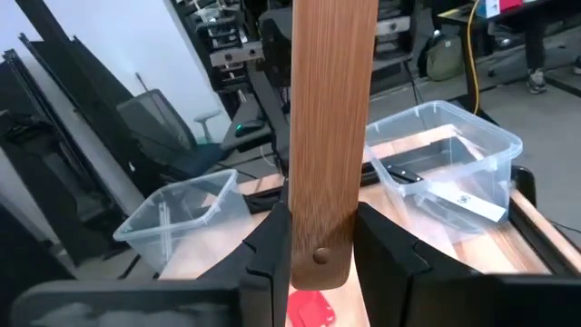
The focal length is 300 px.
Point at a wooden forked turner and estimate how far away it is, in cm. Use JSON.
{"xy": [333, 23], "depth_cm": 7.7}
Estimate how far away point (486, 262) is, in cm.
42.4
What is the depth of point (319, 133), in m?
0.089
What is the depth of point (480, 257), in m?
0.434
